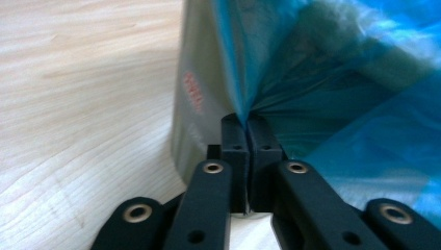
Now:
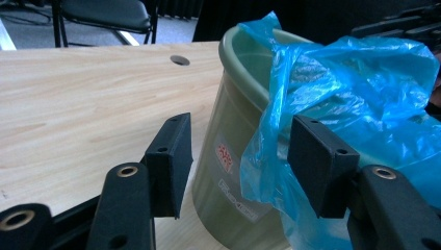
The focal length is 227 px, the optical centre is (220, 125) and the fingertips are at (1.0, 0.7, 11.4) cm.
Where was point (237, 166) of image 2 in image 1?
[208, 101]
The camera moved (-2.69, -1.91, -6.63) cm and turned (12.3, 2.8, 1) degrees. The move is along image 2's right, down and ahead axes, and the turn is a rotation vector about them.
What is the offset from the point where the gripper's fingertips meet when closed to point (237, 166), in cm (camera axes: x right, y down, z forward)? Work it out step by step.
Match in image 1: (208, 101)
Lens distortion: small
With the camera's turn undone = (208, 101) rotated by (-12.3, -2.8, -1) degrees = (197, 150)
Shift in x = 197 - 237 = -40 px
Pixels from centre = 197 - 220 = -23 px
Depth = (focal length * move right - pixels from centre * move ahead) / shift = (227 * (-2.69) - (-23) * (-6.63)) / (-40) = (-610.63 - 152.49) / (-40) = -763.12 / (-40) = 19.1 cm
Right of the camera = (x - centre x) * depth / focal length = (237 - 220) * 19.1 / 227 = 1.4 cm
Down from the camera = (y - centre y) * depth / focal length = (166 - 125) * 19.1 / 227 = 3.4 cm
From the fingertips = (right, down, depth) - fingertips = (1.4, 3.4, 19.1) - (1.0, 0.7, 11.4) = (0.4, 2.7, 7.7) cm
If I closed now, would that point be between the fingertips? no
